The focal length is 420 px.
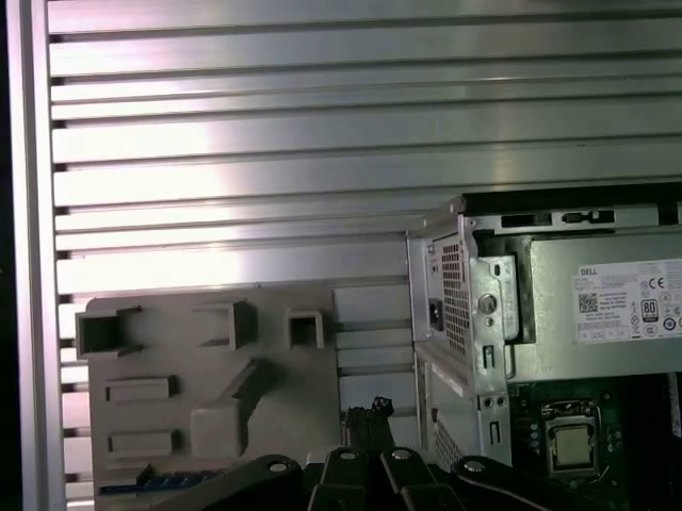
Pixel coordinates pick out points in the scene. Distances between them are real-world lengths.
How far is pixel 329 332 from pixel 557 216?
0.216 metres

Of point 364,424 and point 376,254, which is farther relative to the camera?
point 376,254

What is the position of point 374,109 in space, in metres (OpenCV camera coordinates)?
(0.032, -0.139, 0.385)

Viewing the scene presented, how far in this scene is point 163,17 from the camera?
15.11 inches

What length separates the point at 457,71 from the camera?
38.7 centimetres

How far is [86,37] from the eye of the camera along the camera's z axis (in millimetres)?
384

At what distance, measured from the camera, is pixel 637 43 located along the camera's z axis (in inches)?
15.39

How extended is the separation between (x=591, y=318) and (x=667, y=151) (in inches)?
10.66

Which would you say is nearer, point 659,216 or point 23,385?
point 659,216

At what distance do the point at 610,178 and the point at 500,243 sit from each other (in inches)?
9.83

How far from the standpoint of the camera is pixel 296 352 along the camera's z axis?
371mm

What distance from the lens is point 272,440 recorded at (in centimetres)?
36.8

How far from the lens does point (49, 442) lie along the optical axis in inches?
14.61

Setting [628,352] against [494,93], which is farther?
[494,93]

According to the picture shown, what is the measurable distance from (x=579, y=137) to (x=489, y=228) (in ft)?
0.806

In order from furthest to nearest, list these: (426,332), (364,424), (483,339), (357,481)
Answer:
(426,332)
(483,339)
(364,424)
(357,481)

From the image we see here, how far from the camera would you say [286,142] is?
1.255ft

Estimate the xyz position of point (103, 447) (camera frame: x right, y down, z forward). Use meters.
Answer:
(-0.206, 0.163, 0.365)

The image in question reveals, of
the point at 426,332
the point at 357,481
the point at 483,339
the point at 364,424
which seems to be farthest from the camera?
the point at 426,332

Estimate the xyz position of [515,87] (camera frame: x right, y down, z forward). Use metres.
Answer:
(0.162, -0.161, 0.388)

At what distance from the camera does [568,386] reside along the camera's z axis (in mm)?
367

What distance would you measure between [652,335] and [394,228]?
20.8cm

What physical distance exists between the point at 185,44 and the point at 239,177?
0.133 m
